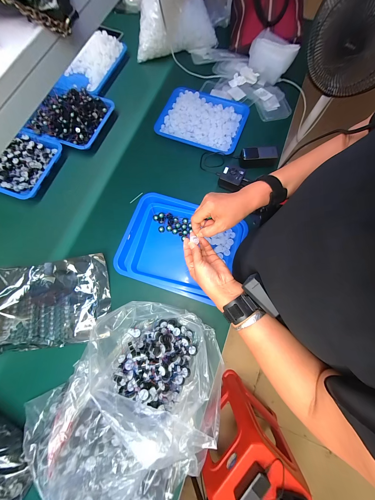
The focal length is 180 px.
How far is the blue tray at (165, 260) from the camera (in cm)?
58.8
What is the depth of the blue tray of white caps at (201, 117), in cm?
69.9
